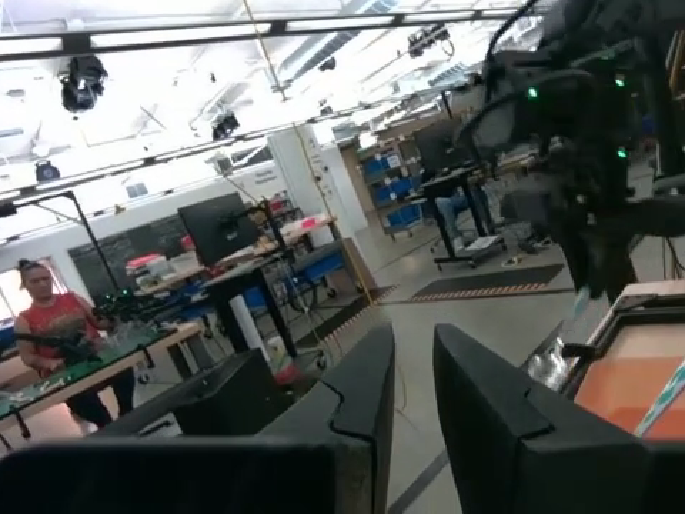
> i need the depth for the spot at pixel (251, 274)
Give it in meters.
The depth is 3.560 m.
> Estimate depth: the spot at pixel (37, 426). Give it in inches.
Its depth is about 117.9 in.
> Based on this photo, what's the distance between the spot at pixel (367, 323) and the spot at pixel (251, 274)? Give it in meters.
About 1.269 m.
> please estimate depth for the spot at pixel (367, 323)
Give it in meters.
Somewhere near 4.292 m.
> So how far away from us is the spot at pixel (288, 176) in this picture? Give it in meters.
5.627 m from the camera.
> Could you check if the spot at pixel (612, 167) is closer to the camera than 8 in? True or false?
false
